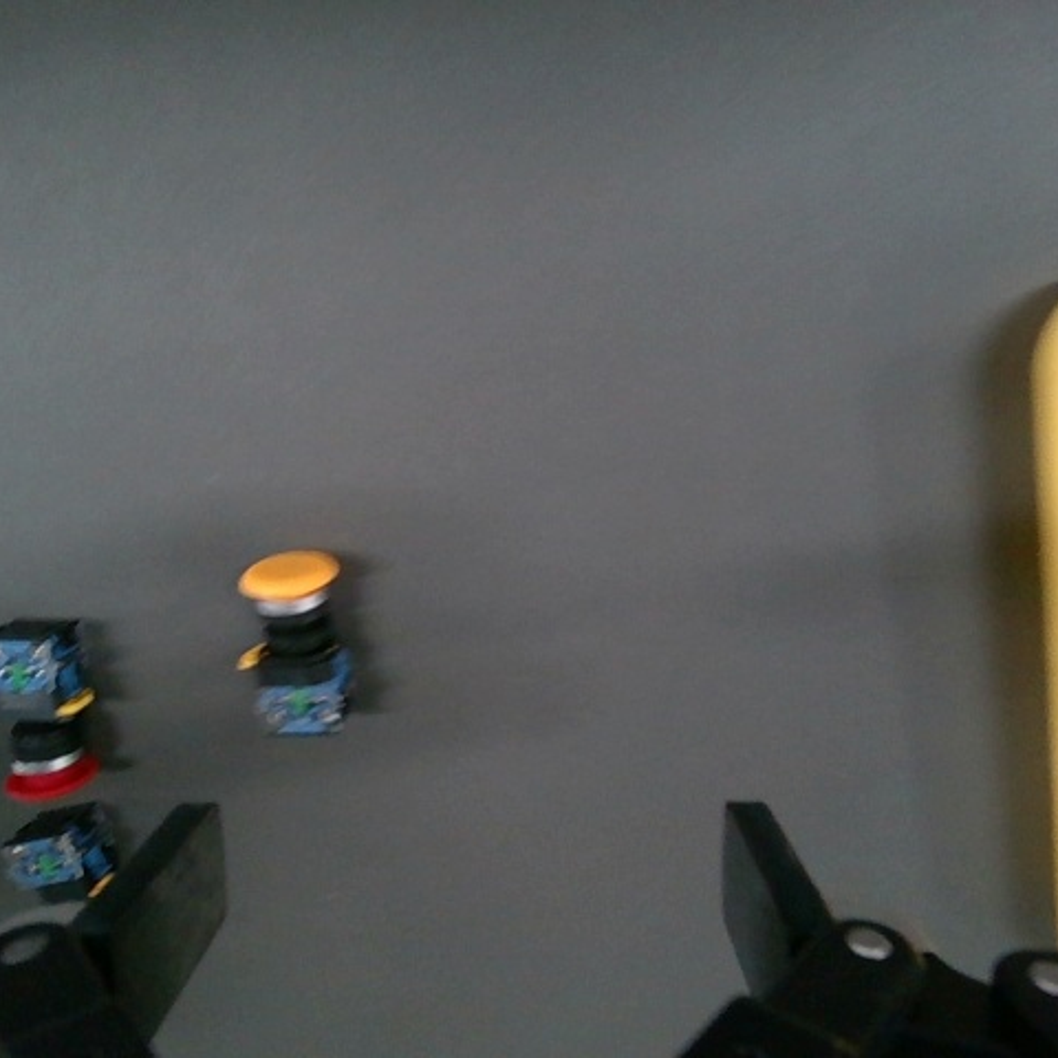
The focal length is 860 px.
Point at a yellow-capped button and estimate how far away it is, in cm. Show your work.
Location: (294, 574)
Opposite edges: (243, 576), (336, 576)
Apparent span = 336 - 243 = 93 px
True span ≈ 3.9 cm
Distance = focal length × true span / apparent span = 860 × 3.9 / 93 = 36.1 cm
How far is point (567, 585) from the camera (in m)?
0.378
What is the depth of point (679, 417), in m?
0.354
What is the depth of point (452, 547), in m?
0.377
